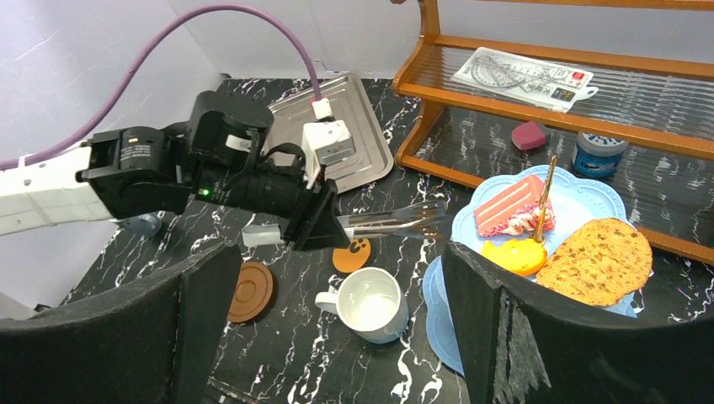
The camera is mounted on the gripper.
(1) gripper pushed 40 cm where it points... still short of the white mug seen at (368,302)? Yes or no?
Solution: no
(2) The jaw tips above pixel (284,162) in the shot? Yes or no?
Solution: no
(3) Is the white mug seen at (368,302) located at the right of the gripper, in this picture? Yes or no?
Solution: yes
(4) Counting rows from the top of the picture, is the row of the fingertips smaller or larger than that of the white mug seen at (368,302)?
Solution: smaller
